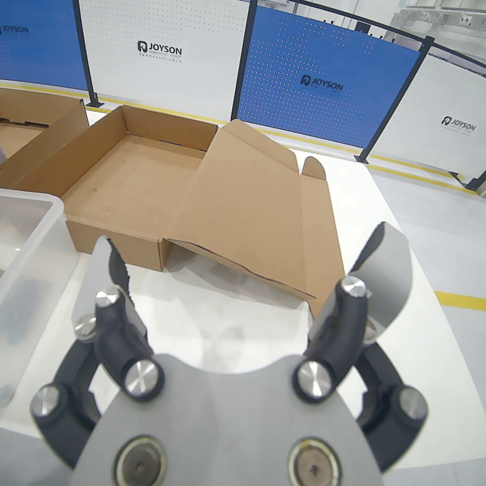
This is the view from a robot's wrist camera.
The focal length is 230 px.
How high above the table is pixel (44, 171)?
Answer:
53 millimeters
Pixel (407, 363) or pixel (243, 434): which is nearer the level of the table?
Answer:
pixel (407, 363)
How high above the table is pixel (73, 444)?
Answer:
194 millimeters
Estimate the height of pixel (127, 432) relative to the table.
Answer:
209 millimeters
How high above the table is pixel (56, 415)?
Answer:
193 millimeters
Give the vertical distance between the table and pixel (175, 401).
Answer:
209 millimeters
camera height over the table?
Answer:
279 millimeters
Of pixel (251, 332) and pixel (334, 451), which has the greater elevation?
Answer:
pixel (334, 451)
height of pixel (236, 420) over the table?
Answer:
211 millimeters
